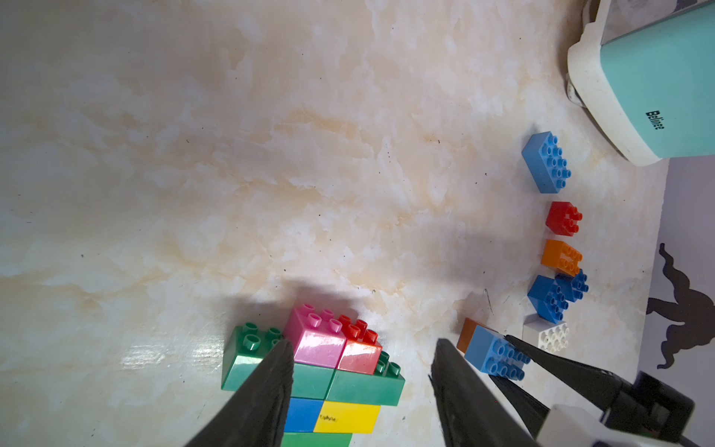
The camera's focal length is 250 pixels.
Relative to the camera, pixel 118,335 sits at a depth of 13.6 cm.
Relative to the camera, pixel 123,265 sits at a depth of 13.4 cm.
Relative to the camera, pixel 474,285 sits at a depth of 26.7 cm.
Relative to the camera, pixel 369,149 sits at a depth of 19.8 cm.
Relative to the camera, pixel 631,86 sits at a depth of 29.2 cm.
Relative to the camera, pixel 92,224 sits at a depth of 12.8 cm.
